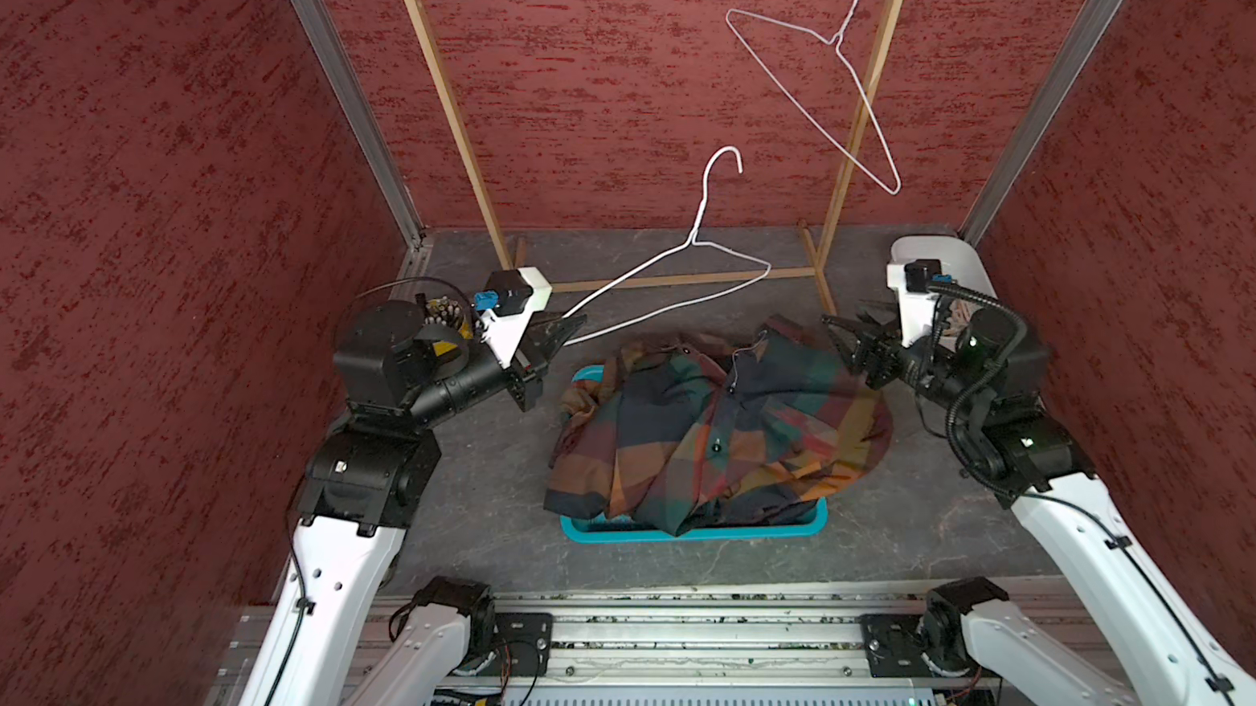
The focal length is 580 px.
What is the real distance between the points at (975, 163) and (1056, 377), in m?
0.42
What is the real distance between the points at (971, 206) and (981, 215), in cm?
2.8
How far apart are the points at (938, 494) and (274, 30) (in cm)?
119.2
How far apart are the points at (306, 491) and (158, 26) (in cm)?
56.7
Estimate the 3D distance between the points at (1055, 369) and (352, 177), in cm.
128.5
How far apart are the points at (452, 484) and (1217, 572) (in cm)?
102.2
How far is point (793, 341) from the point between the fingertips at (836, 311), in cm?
9.2
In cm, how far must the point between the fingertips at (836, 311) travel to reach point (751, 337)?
14.0
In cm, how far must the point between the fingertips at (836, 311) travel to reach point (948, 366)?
15.2
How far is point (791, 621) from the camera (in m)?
0.79
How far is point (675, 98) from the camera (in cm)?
101.0
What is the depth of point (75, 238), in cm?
55.2
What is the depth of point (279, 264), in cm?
84.2
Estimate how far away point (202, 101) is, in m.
0.70
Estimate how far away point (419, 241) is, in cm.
124.2
